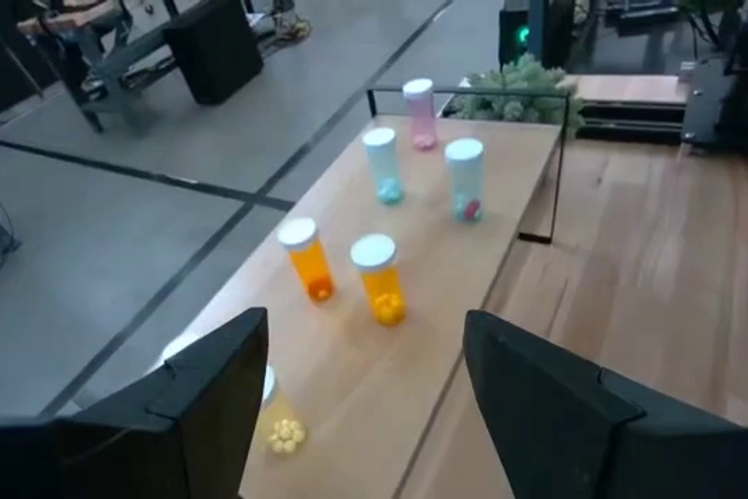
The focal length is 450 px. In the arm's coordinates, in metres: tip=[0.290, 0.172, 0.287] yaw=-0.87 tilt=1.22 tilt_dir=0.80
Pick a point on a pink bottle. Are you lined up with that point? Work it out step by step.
Pink bottle: pixel (419, 88)
Going straight down, the gripper lands: below the image
Gap right in the image ~ 0.044 m
Gap up in the image ~ 0.332 m
Image right, in the arm's axes = (cos(yaw), sin(yaw)) = (cos(-0.87), sin(-0.87)) = (0.645, -0.764)
Image up, in the arm's axes = (-sin(yaw), cos(yaw)) = (0.764, 0.645)
Move = gap right * image right + gap up * image up = 0.044 * (0.645, -0.764) + 0.332 * (0.764, 0.645) = (0.282, 0.181) m
New position = tip + move = (0.290, 0.172) + (0.282, 0.181) = (0.572, 0.353) m
Distance to move = sqrt(0.282**2 + 0.181**2) = 0.335 m
Lined up (within 0.02 m)? 0.335 >= 0.02, so no
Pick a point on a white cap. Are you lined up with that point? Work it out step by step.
White cap: pixel (373, 251)
Going straight down, the gripper lands: below the image
Gap right in the image ~ -0.011 m
Gap up in the image ~ 0.131 m
Image right, in the arm's axes = (cos(yaw), sin(yaw)) = (cos(-0.87), sin(-0.87)) = (0.645, -0.764)
Image up, in the arm's axes = (-sin(yaw), cos(yaw)) = (0.764, 0.645)
Move = gap right * image right + gap up * image up = -0.011 * (0.645, -0.764) + 0.131 * (0.764, 0.645) = (0.093, 0.093) m
New position = tip + move = (0.290, 0.172) + (0.093, 0.093) = (0.383, 0.265) m
Distance to move = sqrt(0.093**2 + 0.093**2) = 0.132 m
Lined up (within 0.02 m)? 0.132 >= 0.02, so no
